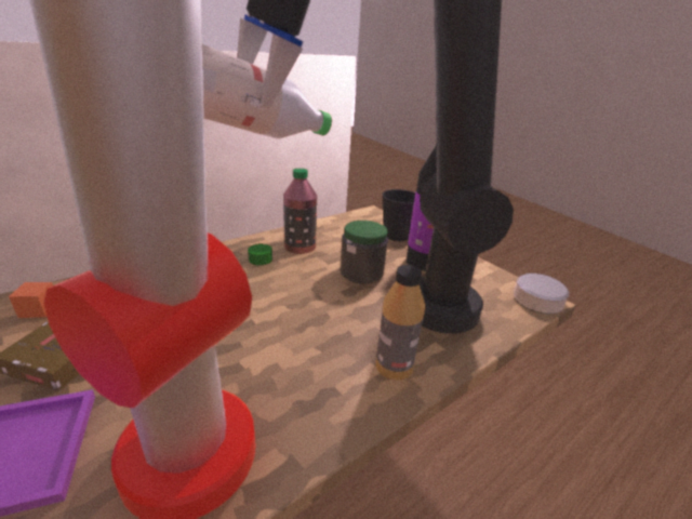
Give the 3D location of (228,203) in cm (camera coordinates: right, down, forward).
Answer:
(-28.9, -13.7, 95.1)

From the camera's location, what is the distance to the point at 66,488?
1.197ft

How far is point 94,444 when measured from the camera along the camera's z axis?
1.341ft

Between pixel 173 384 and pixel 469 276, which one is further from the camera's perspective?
pixel 469 276

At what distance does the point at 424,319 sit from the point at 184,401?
384 millimetres

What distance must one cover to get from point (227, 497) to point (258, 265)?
1.467 ft

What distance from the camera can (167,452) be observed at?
0.338m

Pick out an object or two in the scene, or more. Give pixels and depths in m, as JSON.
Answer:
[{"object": "cup", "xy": [398, 213], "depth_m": 0.840}, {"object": "bottle", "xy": [300, 214], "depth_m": 0.760}, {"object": "box", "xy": [38, 360], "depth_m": 0.468}]

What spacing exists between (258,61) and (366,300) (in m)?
0.586

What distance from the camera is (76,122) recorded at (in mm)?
197

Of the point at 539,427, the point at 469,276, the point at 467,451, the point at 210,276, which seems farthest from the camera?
the point at 539,427

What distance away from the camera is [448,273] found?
57.9 cm

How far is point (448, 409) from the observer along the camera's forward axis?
1.350 meters

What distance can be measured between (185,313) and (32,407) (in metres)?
0.315

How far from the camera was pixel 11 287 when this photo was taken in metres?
0.747

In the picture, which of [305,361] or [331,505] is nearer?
[305,361]

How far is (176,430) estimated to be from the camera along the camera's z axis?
328mm

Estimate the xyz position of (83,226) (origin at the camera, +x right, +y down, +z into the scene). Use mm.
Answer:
(-161, -20, 237)
